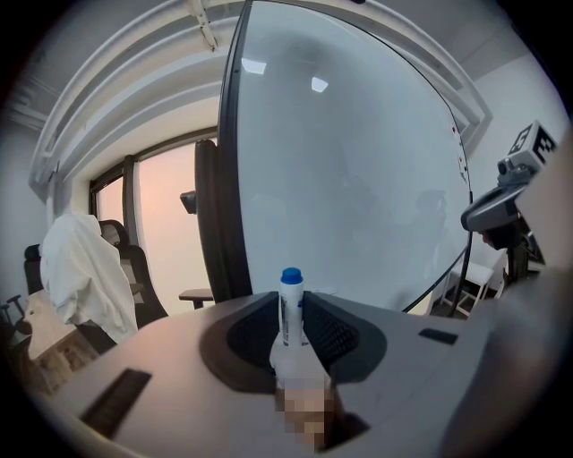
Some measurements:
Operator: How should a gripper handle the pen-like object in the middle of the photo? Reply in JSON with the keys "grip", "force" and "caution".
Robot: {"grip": "hold it around the middle of the barrel", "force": "light to moderate", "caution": "avoid pulling the cap off"}
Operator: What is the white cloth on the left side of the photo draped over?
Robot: The white cloth is draped over a chair.
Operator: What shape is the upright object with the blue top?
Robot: It is a slim cylinder.
Operator: distance camera the blue-capped marker at [291, 309]
Report lengths in cm.
Robot: Approximately 9.6cm.
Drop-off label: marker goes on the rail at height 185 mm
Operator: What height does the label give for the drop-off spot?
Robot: 185 mm
